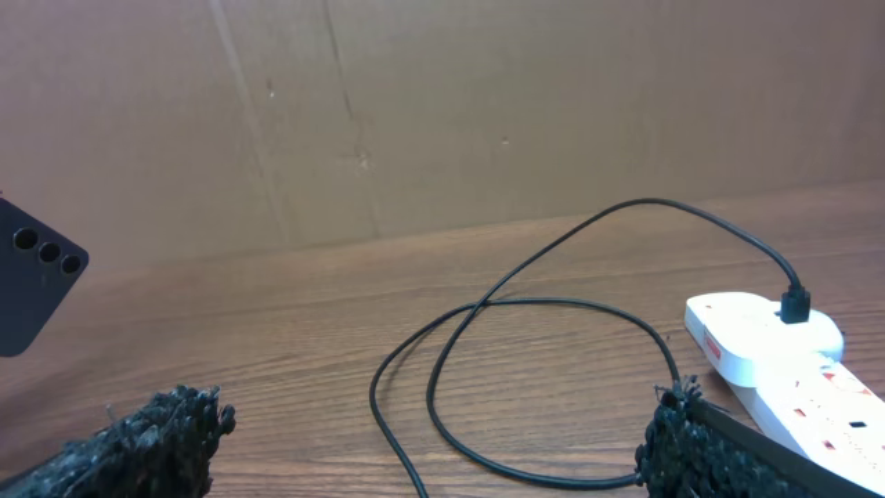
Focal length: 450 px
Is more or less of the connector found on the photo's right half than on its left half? more
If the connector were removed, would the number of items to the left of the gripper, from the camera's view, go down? no
